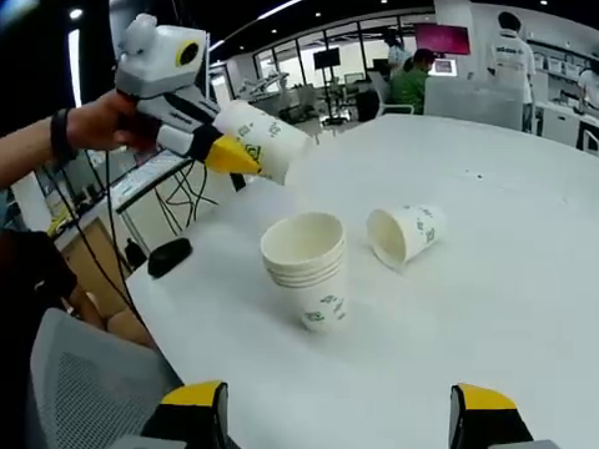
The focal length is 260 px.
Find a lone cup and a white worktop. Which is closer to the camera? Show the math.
Lone cup: pixel (406, 231), depth ~ 29.2 cm
White worktop: pixel (535, 313), depth ~ 22.9 cm
Comparison: 22.9 < 29.2
Answer: white worktop
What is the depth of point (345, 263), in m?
0.229
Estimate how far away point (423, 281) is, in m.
0.299
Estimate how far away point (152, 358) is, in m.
0.265
